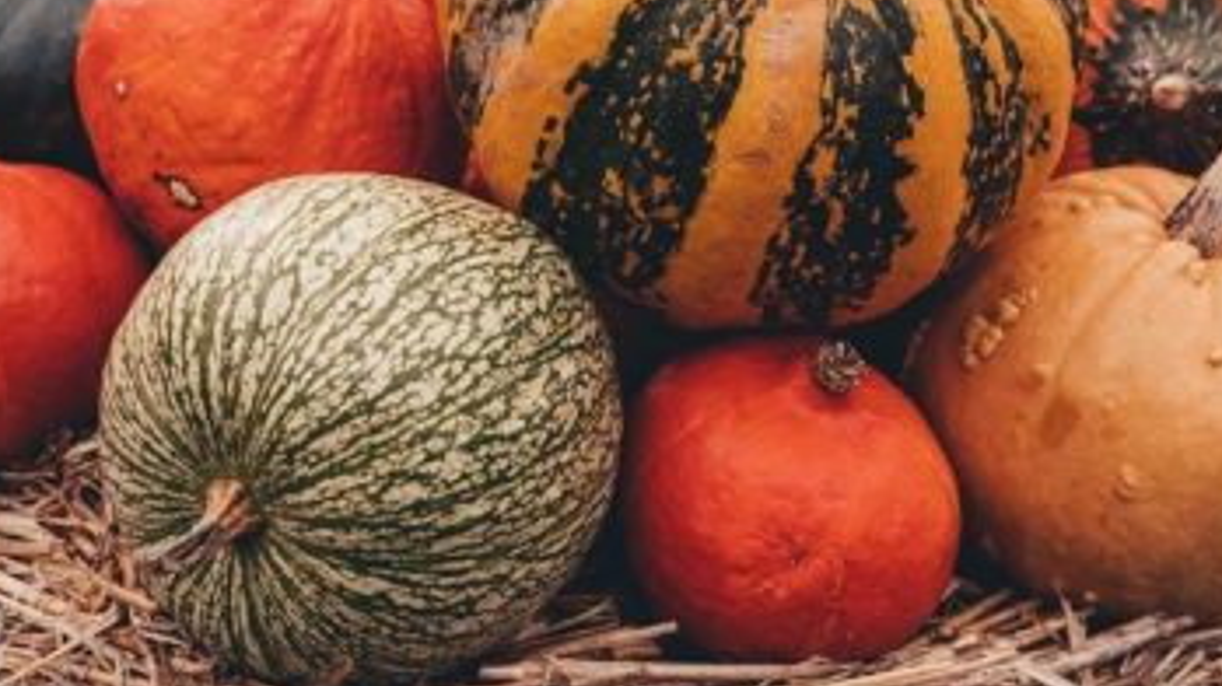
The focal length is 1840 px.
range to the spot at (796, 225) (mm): 707
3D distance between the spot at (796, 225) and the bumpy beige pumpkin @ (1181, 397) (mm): 171
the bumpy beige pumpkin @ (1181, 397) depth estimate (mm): 727
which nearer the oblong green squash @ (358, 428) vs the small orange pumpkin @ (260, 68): oblong green squash
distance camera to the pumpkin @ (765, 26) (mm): 688
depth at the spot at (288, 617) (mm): 653
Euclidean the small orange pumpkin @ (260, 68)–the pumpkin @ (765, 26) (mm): 226
